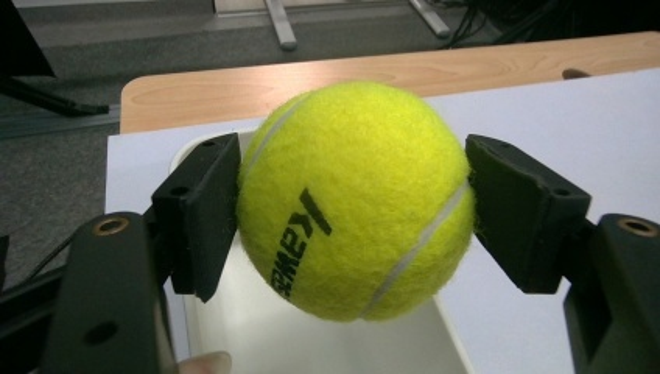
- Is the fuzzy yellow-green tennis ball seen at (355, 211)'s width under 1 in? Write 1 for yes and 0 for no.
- 0
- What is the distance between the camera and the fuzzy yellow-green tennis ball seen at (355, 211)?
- around 6.2 cm
